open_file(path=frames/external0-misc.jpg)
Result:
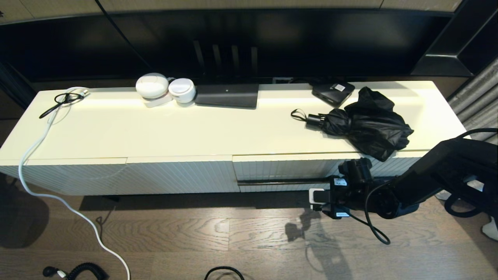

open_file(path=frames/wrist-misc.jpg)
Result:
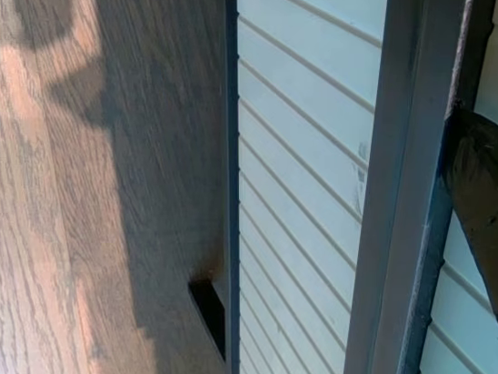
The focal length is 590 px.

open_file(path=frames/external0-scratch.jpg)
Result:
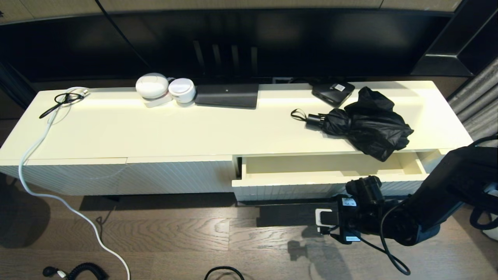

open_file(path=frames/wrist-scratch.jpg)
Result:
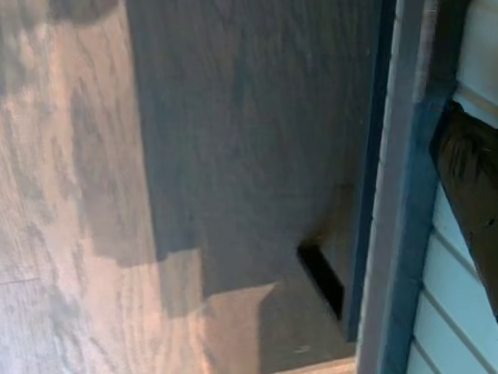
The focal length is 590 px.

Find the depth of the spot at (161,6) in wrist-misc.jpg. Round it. 37 cm
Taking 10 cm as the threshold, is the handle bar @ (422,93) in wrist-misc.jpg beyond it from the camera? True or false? true
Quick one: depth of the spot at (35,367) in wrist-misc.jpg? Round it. 49 cm
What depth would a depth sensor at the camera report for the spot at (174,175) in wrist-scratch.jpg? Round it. 45 cm
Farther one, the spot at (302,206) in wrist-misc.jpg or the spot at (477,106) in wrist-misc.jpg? the spot at (302,206) in wrist-misc.jpg
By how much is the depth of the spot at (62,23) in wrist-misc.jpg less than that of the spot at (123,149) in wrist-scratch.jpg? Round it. 8 cm
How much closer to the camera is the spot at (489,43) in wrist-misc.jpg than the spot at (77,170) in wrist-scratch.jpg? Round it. 29 cm
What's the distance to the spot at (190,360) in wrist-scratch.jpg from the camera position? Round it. 57 cm
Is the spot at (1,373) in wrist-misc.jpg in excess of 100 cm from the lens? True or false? false
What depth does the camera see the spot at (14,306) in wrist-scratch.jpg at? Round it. 47 cm
